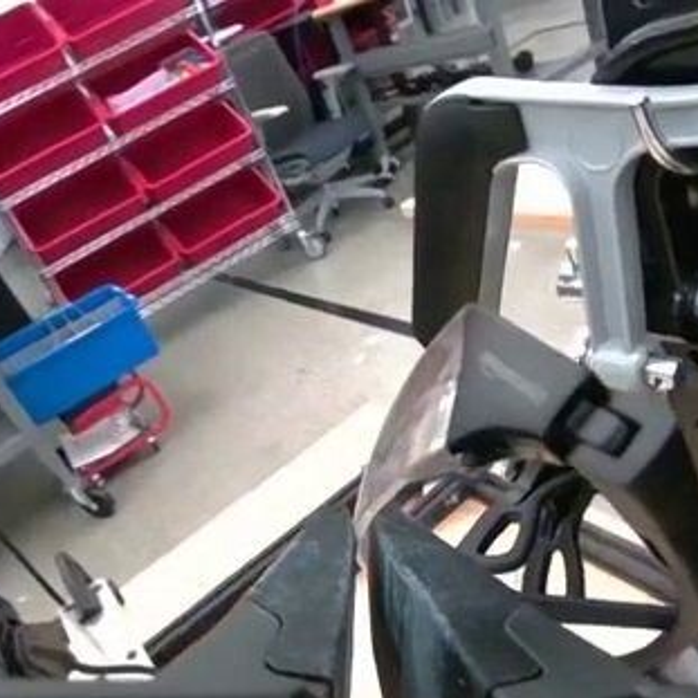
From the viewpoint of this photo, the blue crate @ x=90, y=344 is 2.48 meters away.
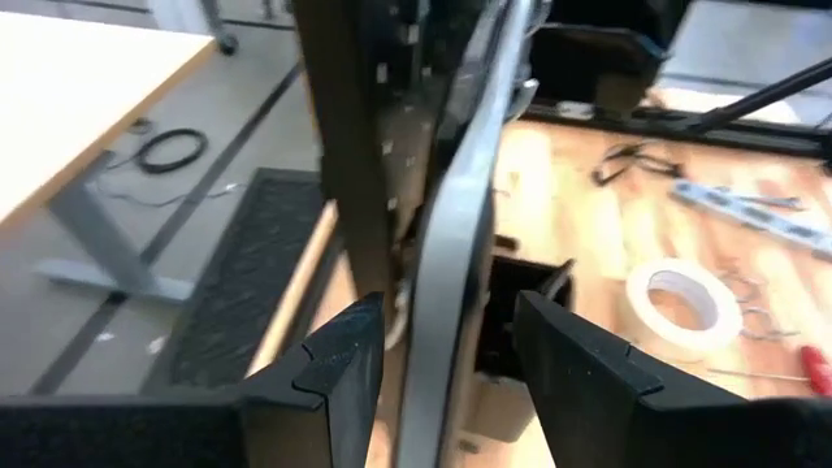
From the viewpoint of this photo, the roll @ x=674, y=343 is 0.43 meters away.
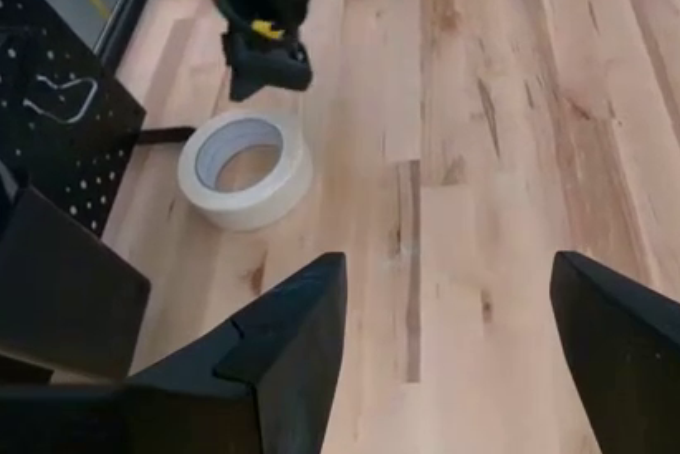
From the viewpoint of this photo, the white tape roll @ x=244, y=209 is 0.45 meters away.
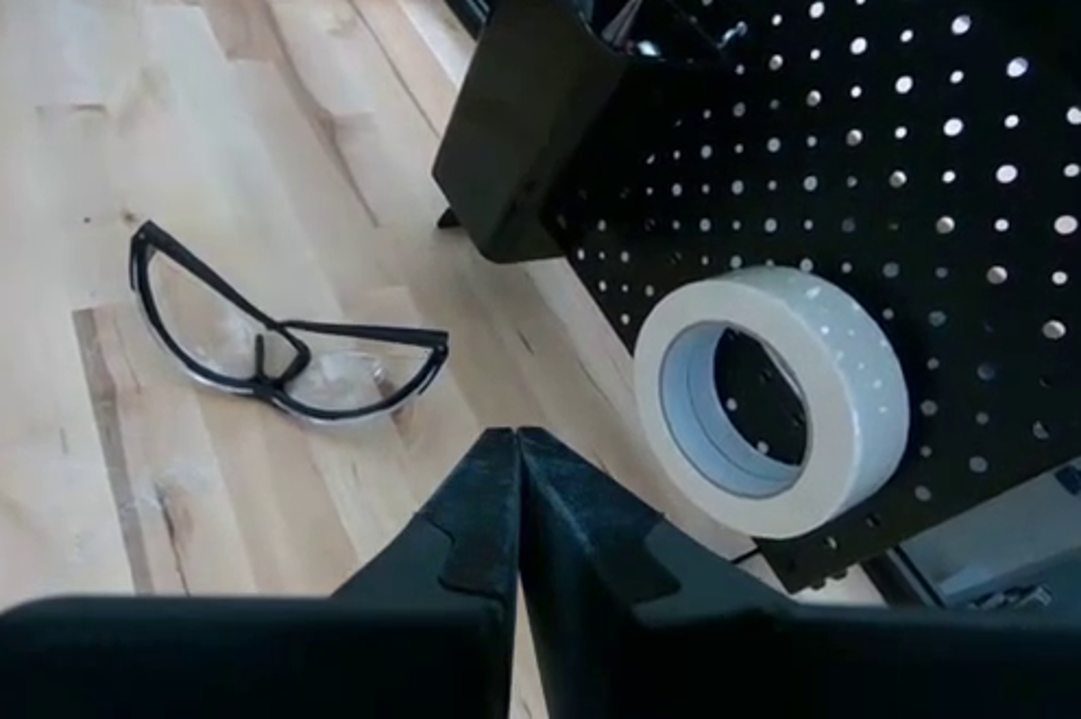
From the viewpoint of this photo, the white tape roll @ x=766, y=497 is 0.30 meters away.
